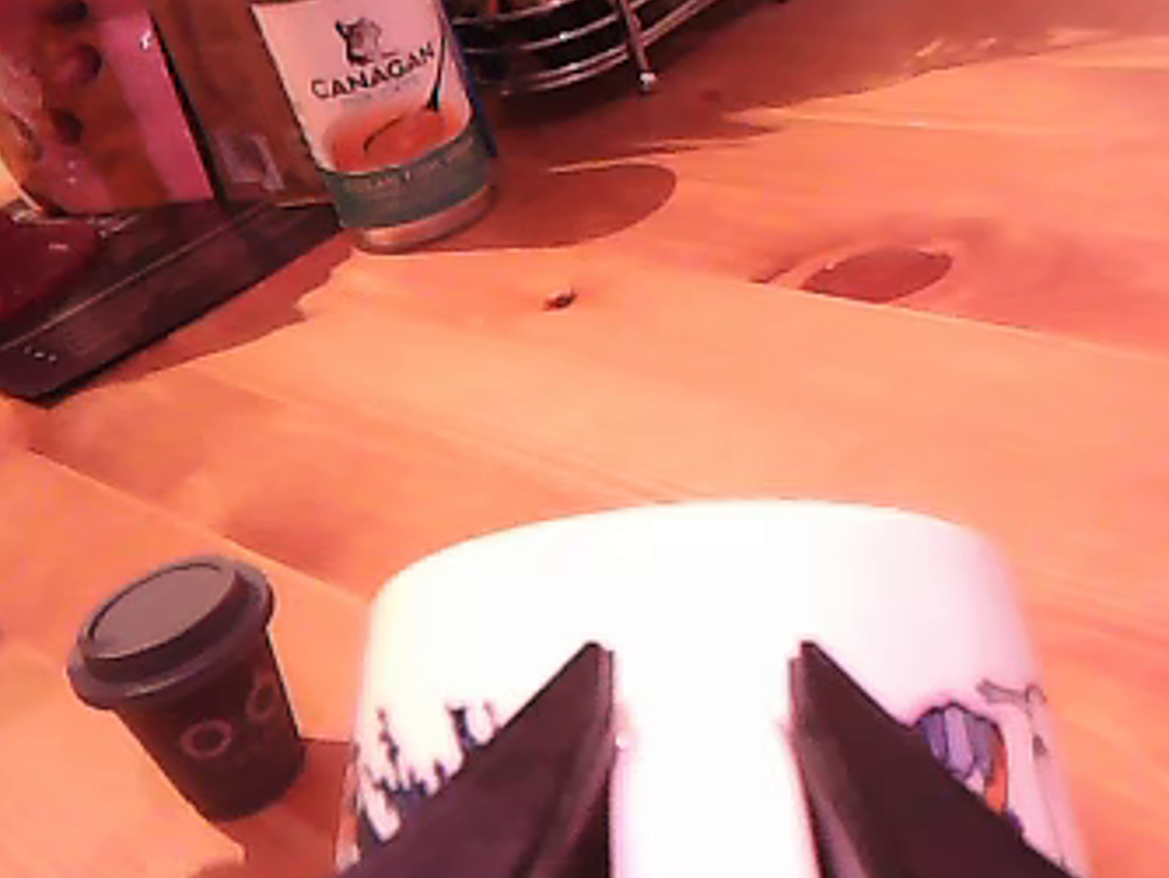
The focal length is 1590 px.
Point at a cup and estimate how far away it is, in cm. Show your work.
Position in the image: (173, 652)
Edge pixels: (121, 588), (300, 761)
Apparent span = sqrt((300 - 121)^2 + (761 - 588)^2) = 249 px
True span: about 4.6 cm
Distance from the camera = focal length * true span / apparent span = 1590 * 4.6 / 249 = 29.4 cm
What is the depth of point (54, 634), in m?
0.368
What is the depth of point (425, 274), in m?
0.491
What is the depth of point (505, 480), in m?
0.373
